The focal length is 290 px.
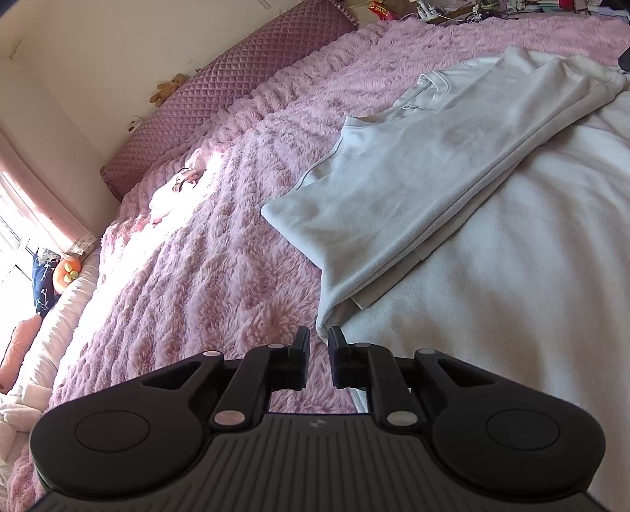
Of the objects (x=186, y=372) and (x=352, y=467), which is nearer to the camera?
(x=352, y=467)

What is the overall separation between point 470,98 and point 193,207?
766 mm

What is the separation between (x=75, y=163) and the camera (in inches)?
55.72

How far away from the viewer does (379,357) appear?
0.093 meters

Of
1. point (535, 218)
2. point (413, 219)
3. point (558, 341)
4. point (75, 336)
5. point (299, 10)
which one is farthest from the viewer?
point (299, 10)

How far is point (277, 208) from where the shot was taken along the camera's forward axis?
0.340 m

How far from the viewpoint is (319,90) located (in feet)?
3.708

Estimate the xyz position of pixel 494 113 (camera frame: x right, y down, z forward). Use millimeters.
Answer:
(192, -161, 247)

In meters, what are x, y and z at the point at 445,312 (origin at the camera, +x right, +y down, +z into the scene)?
(0.072, 0.028, 0.152)

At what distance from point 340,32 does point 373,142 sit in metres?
1.736

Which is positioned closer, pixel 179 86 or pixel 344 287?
pixel 344 287

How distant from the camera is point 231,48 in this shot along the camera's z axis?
1.511 metres

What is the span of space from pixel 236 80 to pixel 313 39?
0.557 meters

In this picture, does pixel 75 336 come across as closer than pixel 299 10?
Yes

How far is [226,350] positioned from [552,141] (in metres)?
0.337

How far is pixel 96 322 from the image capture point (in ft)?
2.151

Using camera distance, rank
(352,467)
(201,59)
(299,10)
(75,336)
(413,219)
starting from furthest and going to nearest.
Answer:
(201,59), (299,10), (75,336), (413,219), (352,467)

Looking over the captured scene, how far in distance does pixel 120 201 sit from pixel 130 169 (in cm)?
24.8

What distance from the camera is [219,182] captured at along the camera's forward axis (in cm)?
80.9

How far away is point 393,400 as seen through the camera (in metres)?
0.066

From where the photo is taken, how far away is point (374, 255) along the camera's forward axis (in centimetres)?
20.7

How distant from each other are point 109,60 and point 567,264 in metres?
2.626

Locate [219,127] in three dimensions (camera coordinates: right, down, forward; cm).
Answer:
(-55.6, -77.0, 150.0)
